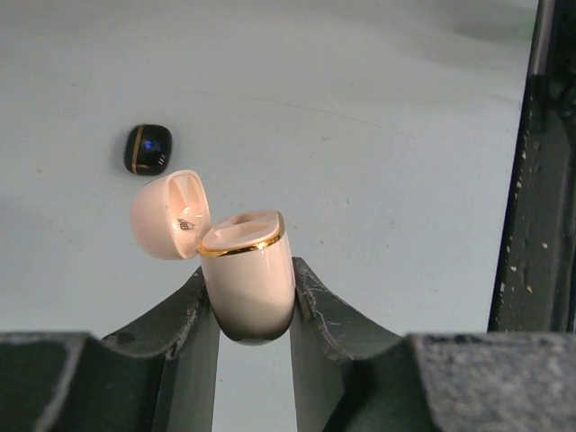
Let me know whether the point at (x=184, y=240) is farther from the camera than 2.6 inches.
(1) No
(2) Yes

2

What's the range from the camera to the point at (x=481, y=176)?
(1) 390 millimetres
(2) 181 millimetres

1

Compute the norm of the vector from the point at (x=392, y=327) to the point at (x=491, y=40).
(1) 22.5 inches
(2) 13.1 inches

2

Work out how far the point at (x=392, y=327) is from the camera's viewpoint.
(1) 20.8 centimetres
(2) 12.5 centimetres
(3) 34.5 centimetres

3

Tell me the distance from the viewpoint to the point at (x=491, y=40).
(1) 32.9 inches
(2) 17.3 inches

2

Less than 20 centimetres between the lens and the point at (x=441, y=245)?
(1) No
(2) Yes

1

